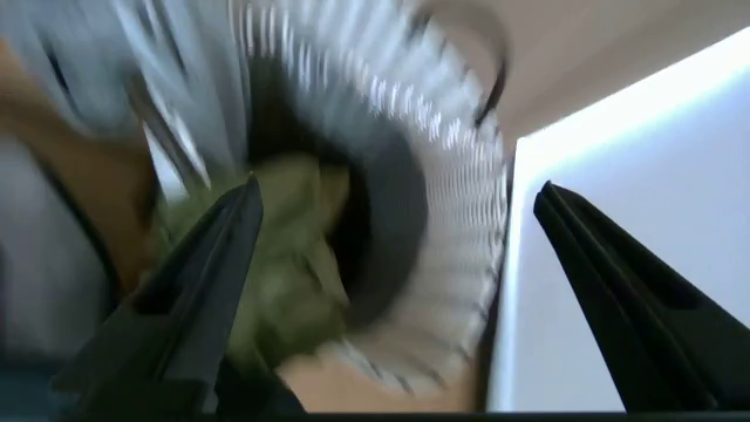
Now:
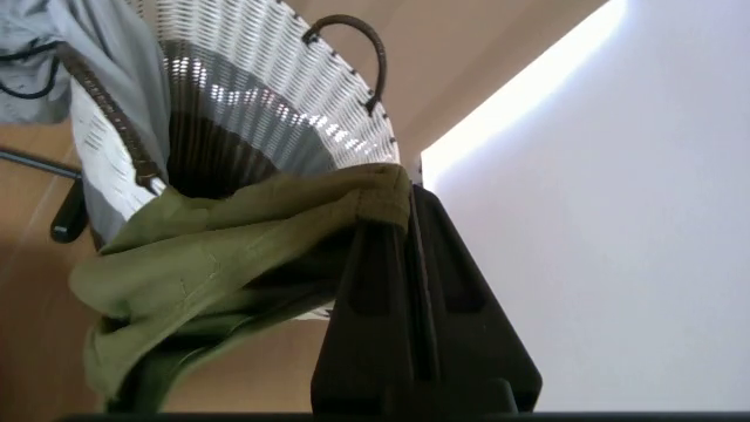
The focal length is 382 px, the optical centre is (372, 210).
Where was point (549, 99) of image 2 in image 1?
[694, 116]
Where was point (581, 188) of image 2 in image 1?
[724, 238]
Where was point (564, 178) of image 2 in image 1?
[700, 221]
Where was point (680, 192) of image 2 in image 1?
out of view
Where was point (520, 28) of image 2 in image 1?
[672, 23]
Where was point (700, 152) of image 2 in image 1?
out of view
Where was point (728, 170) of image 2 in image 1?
out of view
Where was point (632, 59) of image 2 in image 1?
out of view
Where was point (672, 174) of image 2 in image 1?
out of view
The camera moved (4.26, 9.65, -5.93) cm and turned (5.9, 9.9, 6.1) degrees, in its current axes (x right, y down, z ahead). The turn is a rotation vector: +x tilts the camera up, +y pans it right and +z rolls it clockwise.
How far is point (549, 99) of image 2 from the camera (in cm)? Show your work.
Same point in image 1: (694, 116)
Lens distortion: small
With the camera's turn undone = (694, 116) rotated by (-5.9, -9.9, -6.1) degrees = (582, 139)
Shift in y = 139 - 99 = 40 px
Pixels from centre = 139 - 210 = -71 px
Depth = (focal length · move down - pixels from centre · move ahead) / shift = (382 · 9.65 - (-71) · (-5.93)) / 40 = (3686.3 - 421.03) / 40 = 3265.27 / 40 = 81.6 cm
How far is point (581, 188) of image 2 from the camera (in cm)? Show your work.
Same point in image 1: (724, 238)
Lens distortion: small
With the camera's turn undone = (724, 238) rotated by (-5.9, -9.9, -6.1) degrees = (623, 242)
Shift in y = 242 - 188 = 54 px
Pixels from centre = 242 - 210 = 32 px
Depth = (focal length · move down - pixels from centre · move ahead) / shift = (382 · 9.65 - 32 · (-5.93)) / 54 = (3686.3 - (-189.76)) / 54 = 3876.06 / 54 = 71.8 cm
